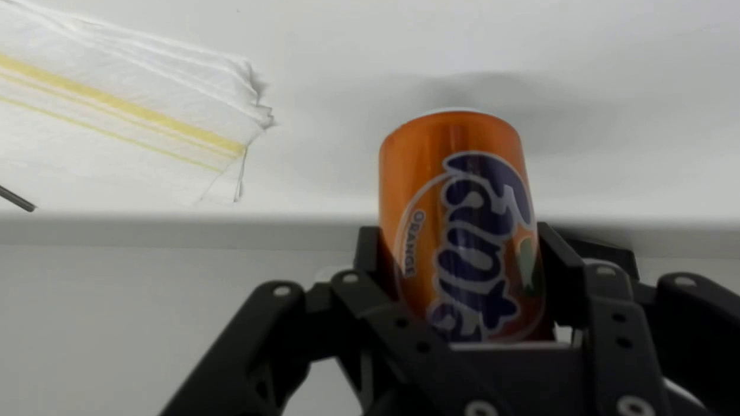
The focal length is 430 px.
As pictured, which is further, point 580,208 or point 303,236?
point 303,236

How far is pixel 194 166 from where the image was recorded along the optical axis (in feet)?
0.911

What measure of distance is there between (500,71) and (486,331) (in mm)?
117

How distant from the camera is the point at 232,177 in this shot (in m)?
0.290

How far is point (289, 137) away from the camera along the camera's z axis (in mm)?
245

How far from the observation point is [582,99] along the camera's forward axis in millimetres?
202

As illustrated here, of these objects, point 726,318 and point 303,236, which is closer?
point 726,318

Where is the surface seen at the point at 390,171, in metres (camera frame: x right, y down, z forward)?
(0.007, -0.013, 0.156)

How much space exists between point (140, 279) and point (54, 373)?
0.112m

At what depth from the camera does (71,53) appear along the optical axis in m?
0.189

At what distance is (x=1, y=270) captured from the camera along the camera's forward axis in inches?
17.89

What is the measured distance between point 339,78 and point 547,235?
0.113 metres

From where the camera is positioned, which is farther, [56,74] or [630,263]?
[630,263]

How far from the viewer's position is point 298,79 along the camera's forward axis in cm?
19.9

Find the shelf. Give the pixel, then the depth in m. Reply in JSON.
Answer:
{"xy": [328, 165], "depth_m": 0.271}

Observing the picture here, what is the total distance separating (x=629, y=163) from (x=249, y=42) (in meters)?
0.218

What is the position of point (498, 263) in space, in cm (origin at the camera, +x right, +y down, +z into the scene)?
(3.8, 1.7, 12.8)

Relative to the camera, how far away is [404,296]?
13.5 cm

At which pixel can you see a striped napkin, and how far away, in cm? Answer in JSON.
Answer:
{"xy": [121, 112], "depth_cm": 22.7}
